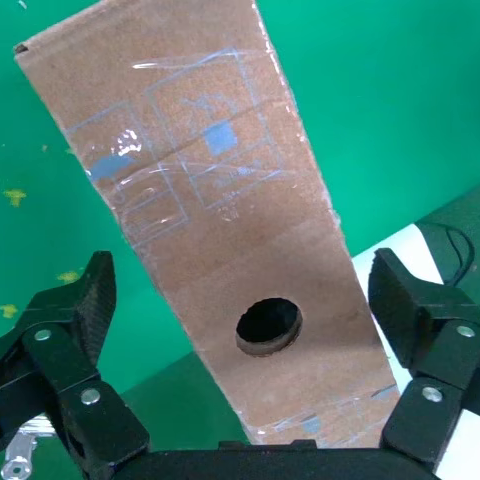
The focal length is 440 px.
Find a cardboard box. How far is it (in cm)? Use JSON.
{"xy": [158, 80], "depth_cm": 10.0}
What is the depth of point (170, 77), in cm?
10.0
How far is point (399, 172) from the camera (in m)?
0.379
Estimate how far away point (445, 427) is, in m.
0.080
